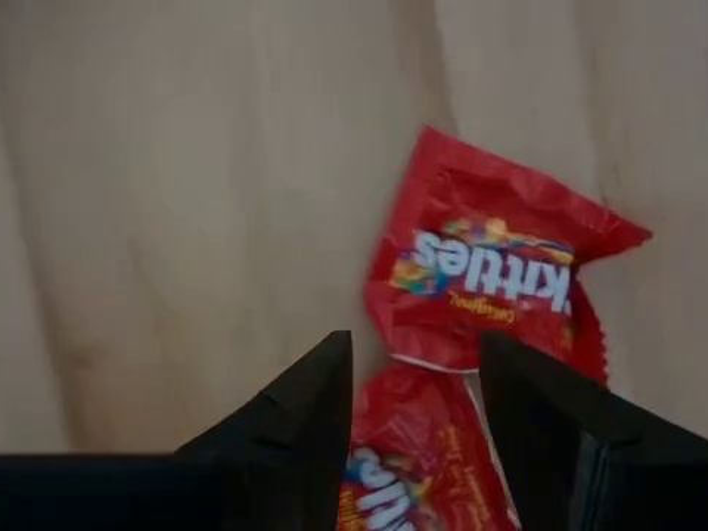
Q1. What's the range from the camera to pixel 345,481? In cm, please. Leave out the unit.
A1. 13.7

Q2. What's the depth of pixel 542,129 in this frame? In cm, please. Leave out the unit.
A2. 15.8

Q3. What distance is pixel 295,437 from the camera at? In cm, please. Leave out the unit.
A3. 6.1

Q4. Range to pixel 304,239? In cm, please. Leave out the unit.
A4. 15.2

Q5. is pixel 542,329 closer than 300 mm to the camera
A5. Yep.

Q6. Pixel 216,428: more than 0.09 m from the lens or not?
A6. Nope.

